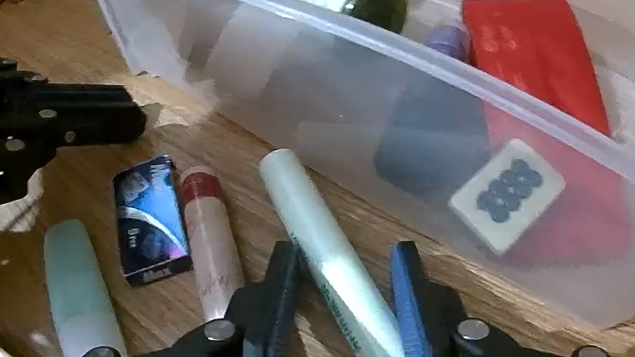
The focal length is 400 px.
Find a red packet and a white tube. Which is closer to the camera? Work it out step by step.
Red packet: at (529, 43), depth ≈ 15.5 cm
White tube: at (367, 324), depth ≈ 10.0 cm
Depths: 10.0 < 15.5
Closer to the camera: white tube
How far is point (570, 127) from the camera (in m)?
0.066
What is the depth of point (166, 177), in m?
0.145
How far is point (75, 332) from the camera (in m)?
0.101
